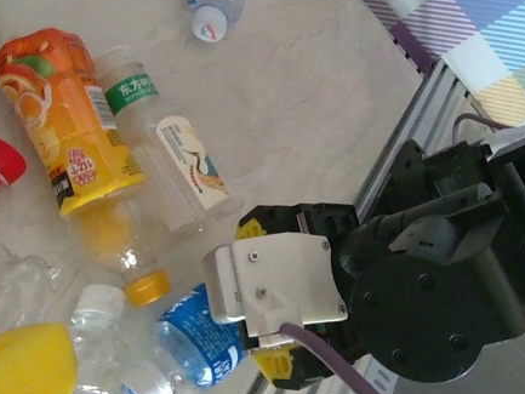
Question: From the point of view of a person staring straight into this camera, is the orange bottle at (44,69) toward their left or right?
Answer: Right

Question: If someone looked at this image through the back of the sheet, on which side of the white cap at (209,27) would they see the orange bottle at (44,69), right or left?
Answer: Right

